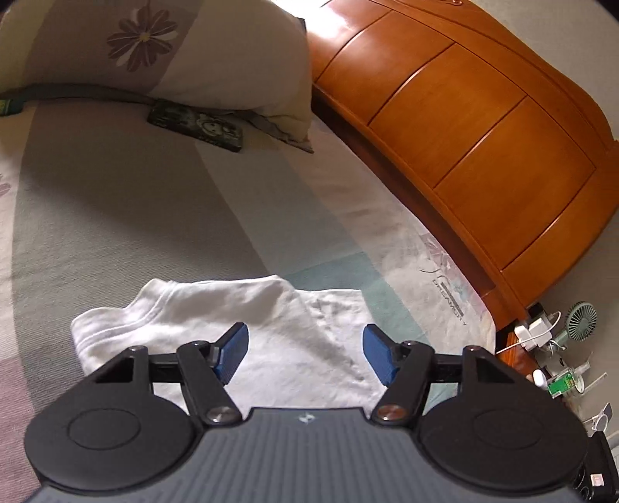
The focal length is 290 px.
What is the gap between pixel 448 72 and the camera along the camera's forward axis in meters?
0.587

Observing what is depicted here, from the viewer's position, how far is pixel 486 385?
0.064 metres

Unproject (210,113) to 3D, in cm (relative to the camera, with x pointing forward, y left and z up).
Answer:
(43.7, 16.8, 25.8)

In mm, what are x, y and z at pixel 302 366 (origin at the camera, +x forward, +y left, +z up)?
(216, 3, -83)

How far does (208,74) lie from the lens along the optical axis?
374 mm

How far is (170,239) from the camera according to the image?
0.797 ft

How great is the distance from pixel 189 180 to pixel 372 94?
64.4cm

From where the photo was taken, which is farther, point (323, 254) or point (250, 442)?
point (323, 254)

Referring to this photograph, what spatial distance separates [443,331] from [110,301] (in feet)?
1.396

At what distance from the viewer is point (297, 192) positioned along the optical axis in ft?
1.398

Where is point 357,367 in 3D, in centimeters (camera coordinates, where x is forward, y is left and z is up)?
(24.6, -4.6, -9.6)

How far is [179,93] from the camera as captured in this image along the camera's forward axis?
37.6 centimetres

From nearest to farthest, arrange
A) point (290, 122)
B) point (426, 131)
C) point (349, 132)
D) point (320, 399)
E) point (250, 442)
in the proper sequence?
point (250, 442), point (320, 399), point (290, 122), point (426, 131), point (349, 132)

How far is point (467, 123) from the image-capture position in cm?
57.5

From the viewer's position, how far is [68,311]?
5.85 inches

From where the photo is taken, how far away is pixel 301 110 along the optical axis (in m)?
0.525

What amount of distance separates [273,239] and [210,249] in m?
0.083

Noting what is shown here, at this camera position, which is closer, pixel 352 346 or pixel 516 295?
pixel 352 346

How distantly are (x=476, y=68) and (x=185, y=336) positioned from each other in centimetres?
87.3

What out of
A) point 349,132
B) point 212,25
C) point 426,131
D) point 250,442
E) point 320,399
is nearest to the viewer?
point 250,442

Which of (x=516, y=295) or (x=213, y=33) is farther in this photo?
(x=516, y=295)

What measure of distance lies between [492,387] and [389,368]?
4.4 cm

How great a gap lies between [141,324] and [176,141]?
0.282 metres
